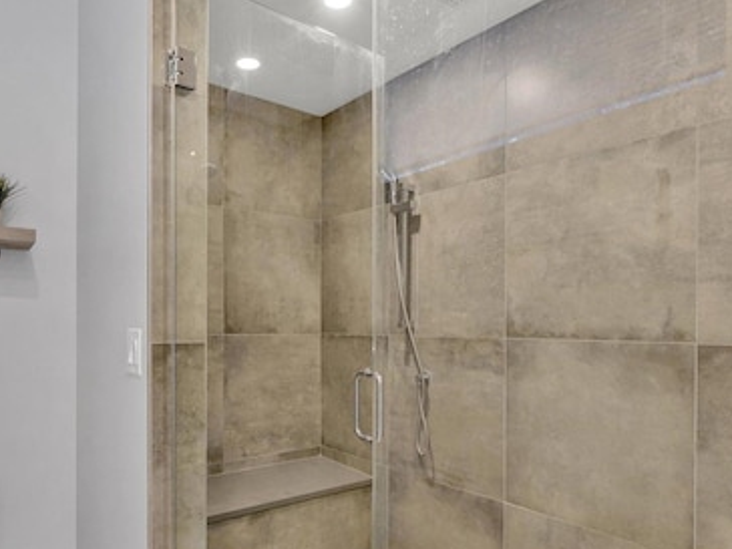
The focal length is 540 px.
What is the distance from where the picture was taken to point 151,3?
145 cm

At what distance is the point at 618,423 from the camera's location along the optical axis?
145 centimetres

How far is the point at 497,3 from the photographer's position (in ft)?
5.09

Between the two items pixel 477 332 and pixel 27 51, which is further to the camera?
pixel 27 51

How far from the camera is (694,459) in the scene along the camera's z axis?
1360 mm

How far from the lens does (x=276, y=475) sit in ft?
6.42

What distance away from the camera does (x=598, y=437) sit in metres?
1.48

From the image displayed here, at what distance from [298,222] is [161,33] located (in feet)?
2.50

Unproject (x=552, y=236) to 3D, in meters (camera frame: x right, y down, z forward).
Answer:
(0.50, -0.10, 1.53)

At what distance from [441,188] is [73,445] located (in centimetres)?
162

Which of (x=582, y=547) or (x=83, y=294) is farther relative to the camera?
(x=83, y=294)

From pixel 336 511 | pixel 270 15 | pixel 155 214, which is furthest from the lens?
pixel 270 15

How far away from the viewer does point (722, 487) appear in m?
1.33

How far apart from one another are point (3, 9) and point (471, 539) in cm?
235

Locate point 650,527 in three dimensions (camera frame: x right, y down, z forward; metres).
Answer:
(0.73, 0.66, 1.40)

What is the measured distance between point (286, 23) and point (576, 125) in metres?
1.20

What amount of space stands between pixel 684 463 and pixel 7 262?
217 cm

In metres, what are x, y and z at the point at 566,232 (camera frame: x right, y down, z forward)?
(0.54, -0.11, 1.52)

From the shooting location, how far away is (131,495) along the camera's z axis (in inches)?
56.8

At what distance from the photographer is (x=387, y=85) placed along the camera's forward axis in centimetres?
150

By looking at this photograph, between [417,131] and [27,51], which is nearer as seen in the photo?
[417,131]

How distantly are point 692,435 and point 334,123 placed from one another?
4.69 feet

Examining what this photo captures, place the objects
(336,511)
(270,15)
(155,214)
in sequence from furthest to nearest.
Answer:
1. (270,15)
2. (336,511)
3. (155,214)
